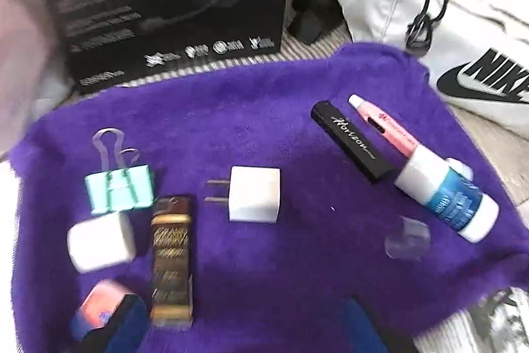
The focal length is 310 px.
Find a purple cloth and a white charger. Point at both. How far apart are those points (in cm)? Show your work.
Purple cloth: pixel (272, 286), depth: about 17.2 cm
White charger: pixel (253, 200), depth: about 17.2 cm
Gap in the image plane: about 5.0 cm
Depth gap = 17.2 - 17.2 = 0.0 cm
Straight-line distance = sqrt(gap in the image plane^2 + depth gap^2) = sqrt(5.0^2 + 0.0^2) = 5.0 cm
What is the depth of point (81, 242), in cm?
15.2
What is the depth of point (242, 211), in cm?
17.8
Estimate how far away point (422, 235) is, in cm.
16.5
